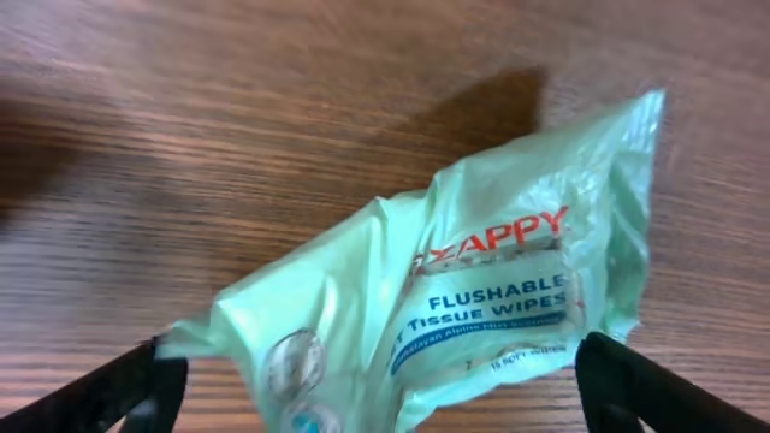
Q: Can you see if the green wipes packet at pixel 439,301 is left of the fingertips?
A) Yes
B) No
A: B
